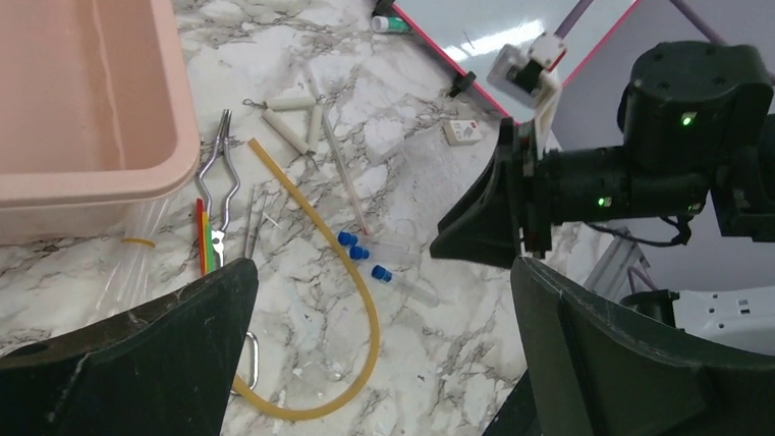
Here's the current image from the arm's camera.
Relative to the gripper's fingertips, the more distant of the amber rubber tube near x=267, y=407 and the pink plastic tub near x=87, y=138 is the pink plastic tub.
Vertical direction in the photo, the pink plastic tub near x=87, y=138 to the blue plastic cap near x=360, y=253: down.
If the robot picked up the blue plastic cap near x=360, y=253, it would carry it to the pink plastic tub near x=87, y=138 by moving it to the left in the frame.
